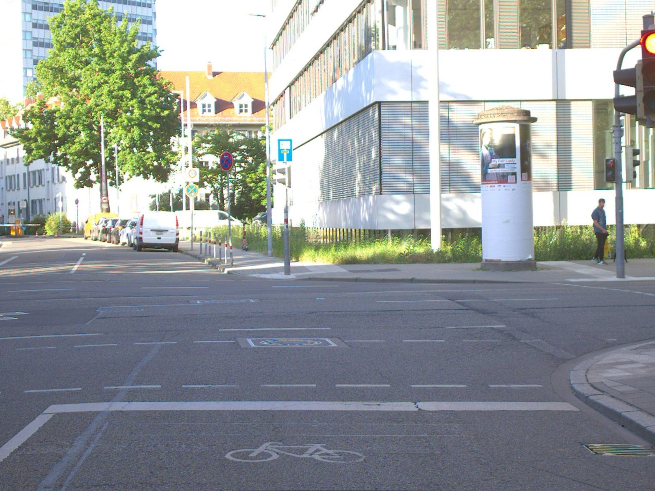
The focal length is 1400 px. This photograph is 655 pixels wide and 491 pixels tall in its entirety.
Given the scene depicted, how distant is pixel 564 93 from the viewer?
4744 centimetres

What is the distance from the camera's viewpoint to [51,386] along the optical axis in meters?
13.0

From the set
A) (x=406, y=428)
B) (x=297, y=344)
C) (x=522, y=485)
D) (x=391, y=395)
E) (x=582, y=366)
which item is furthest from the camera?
(x=297, y=344)

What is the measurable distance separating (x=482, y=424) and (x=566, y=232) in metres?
30.5

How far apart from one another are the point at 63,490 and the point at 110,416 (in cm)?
291

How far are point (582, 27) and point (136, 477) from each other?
1634 inches

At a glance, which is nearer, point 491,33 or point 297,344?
point 297,344

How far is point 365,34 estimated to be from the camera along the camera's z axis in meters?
53.8

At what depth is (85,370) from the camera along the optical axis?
14.2m

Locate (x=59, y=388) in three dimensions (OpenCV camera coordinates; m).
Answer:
(-2.45, 1.30, 12.85)

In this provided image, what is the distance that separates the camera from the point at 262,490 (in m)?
7.96

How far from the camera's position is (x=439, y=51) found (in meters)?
47.0

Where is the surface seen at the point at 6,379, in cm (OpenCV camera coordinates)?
(-315, 131, 1381)

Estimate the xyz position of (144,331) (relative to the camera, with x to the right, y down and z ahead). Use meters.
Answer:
(-2.44, 1.14, 18.73)

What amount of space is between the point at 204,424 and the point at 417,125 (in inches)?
1468

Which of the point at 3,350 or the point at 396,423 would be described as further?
the point at 3,350

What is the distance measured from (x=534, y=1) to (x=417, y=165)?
9980mm

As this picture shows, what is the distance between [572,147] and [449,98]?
21.5ft

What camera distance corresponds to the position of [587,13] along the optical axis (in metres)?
47.8

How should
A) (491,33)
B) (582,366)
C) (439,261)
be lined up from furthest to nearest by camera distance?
(491,33)
(439,261)
(582,366)

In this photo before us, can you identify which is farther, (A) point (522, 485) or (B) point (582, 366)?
(B) point (582, 366)

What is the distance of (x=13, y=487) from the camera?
809cm

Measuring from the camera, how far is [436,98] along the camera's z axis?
47.0 m
